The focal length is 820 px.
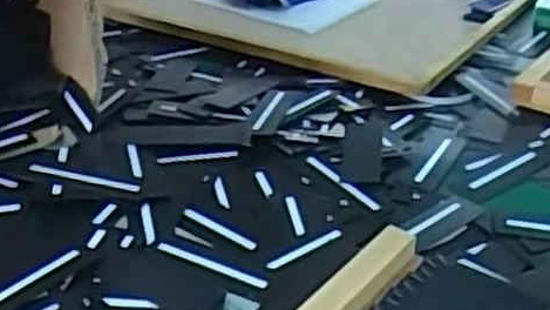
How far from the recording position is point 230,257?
1.737ft

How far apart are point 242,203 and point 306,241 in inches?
2.74

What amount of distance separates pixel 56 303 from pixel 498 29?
0.616m

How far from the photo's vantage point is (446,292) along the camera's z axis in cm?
48.6

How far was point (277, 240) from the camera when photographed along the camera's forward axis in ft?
1.812

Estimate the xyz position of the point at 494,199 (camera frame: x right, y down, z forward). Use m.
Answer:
(0.162, 0.032, 0.603)

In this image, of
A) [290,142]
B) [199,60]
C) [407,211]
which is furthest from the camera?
[199,60]

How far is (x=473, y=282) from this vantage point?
1.626 ft

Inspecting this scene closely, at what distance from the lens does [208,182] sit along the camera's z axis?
2.002 ft

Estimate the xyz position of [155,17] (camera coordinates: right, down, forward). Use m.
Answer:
(-0.134, -0.155, 0.914)

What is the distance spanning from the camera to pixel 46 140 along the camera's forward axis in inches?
24.59

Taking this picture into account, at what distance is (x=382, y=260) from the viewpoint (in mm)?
499

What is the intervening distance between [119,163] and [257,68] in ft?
0.735

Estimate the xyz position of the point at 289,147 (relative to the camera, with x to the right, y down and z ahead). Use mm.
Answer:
(11, -6, 652)

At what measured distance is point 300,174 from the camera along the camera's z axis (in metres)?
0.624

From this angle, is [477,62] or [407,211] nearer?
[407,211]

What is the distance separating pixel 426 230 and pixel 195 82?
0.947 feet

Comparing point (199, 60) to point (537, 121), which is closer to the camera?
point (537, 121)

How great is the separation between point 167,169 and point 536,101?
0.331m

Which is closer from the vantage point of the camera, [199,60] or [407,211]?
[407,211]

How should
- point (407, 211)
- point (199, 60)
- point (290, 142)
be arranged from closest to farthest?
point (407, 211) → point (290, 142) → point (199, 60)

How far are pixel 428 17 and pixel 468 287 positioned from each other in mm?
512

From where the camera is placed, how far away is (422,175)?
2.091ft
